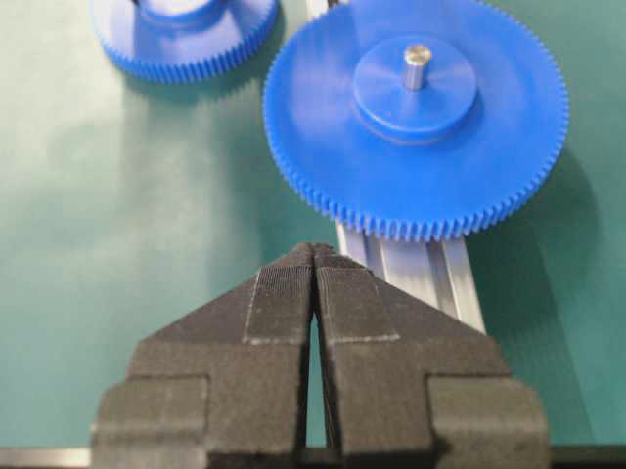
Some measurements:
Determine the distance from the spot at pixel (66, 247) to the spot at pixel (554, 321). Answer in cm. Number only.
24.6
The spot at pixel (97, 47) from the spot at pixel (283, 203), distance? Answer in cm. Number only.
17.0
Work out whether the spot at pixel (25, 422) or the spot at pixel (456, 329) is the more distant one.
spot at pixel (25, 422)
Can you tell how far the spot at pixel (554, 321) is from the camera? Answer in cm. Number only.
29.6
